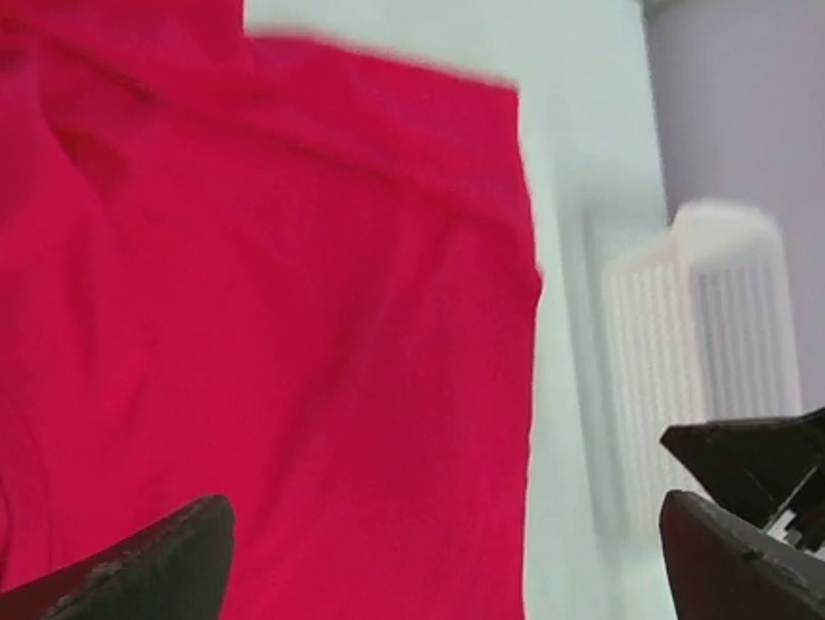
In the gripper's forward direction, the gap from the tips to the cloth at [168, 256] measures 24 cm.
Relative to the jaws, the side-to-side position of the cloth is 15 cm left.
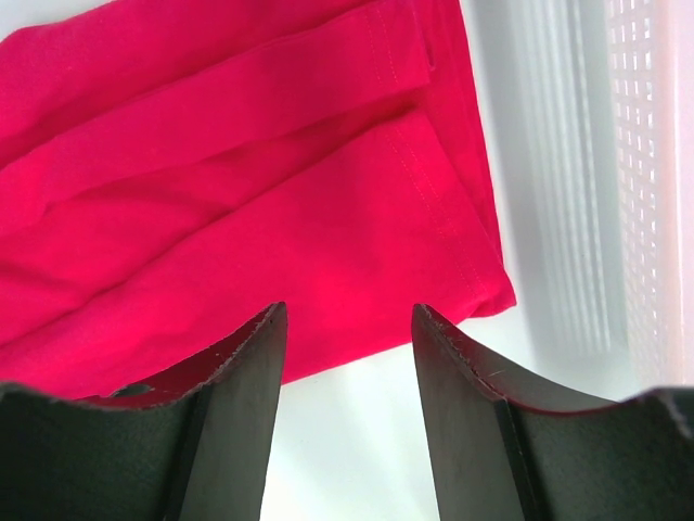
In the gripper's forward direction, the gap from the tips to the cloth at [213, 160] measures 10 cm.
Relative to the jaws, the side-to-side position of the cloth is 7 cm left.
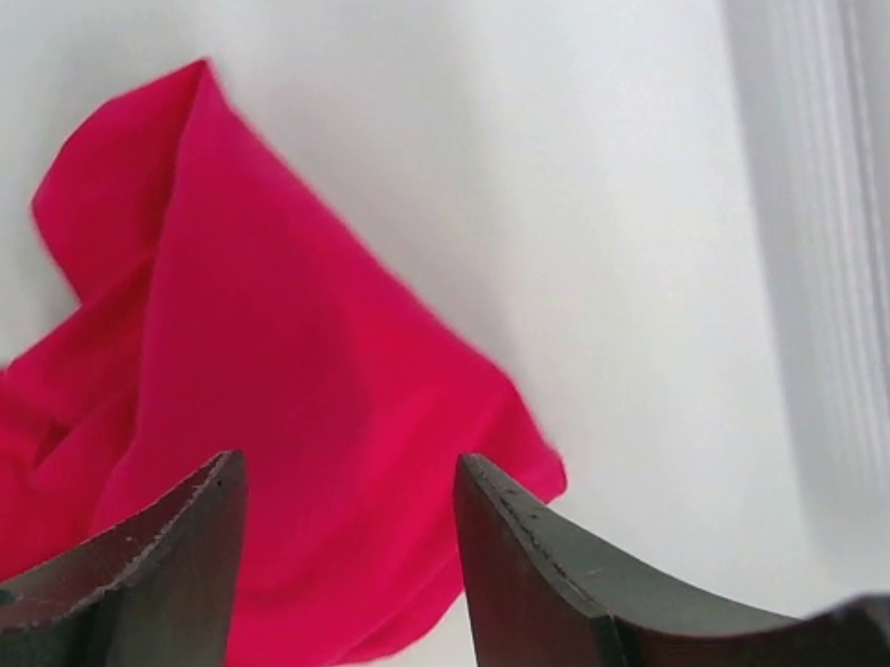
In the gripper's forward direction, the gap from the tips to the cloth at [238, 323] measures 7 cm.
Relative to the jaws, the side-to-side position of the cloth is 3 cm left.
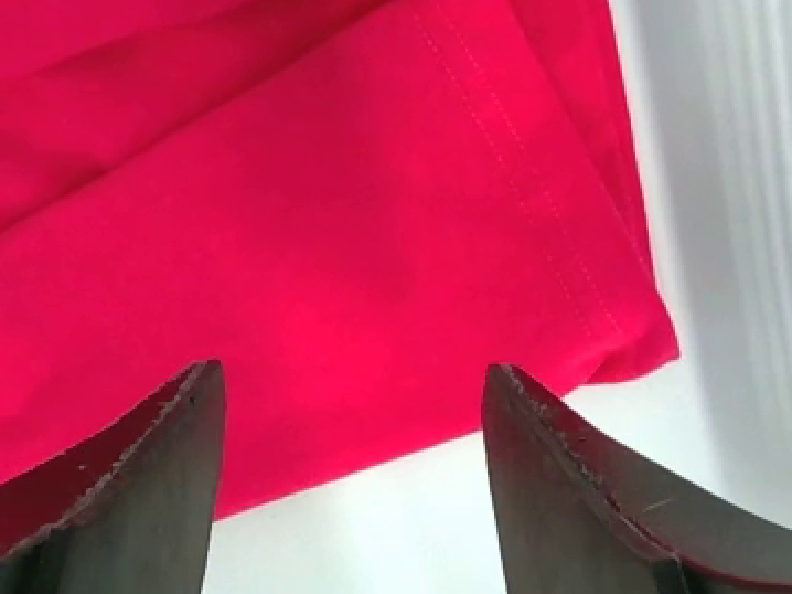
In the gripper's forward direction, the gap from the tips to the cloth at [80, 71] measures 10 cm.
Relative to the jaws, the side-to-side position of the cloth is 7 cm left.
